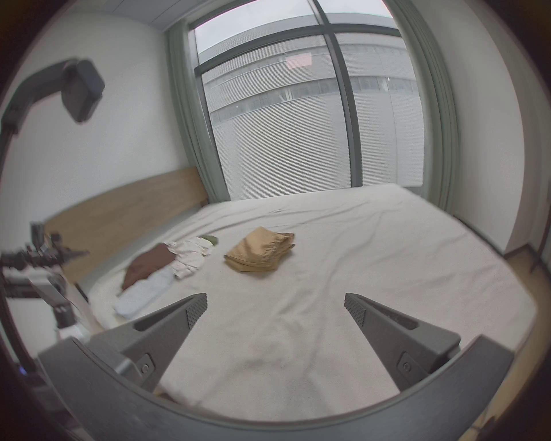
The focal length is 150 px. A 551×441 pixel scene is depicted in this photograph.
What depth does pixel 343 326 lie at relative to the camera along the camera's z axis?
0.272m

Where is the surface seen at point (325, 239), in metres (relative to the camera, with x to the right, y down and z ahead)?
(0.211, 0.077, 0.600)

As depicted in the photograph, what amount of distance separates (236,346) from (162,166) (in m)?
1.531

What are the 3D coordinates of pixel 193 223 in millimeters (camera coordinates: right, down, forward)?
(-659, 19, 1124)

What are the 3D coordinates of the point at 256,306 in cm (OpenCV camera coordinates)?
(-4.9, 23.7, 37.8)

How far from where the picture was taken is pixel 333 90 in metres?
1.034

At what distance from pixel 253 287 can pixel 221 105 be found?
174.4 cm

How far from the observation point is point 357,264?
0.431 m

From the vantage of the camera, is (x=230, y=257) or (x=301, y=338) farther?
(x=230, y=257)

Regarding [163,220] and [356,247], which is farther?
[163,220]

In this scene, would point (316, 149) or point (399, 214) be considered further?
point (316, 149)

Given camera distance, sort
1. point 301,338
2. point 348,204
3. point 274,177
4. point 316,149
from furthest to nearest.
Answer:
point 274,177 > point 316,149 > point 348,204 > point 301,338

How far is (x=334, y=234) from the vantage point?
61.8cm

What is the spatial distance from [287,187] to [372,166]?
850 millimetres

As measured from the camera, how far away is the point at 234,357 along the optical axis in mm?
252

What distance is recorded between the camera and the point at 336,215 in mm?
776

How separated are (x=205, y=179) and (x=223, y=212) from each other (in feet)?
1.883

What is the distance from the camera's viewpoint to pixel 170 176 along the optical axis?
1.172 metres

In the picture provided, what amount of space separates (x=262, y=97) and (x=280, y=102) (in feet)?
0.619

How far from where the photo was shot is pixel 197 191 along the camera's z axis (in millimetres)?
1493

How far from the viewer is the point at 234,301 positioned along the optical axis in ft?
1.337

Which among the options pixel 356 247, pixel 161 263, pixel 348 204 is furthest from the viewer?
pixel 348 204

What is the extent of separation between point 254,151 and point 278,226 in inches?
39.77
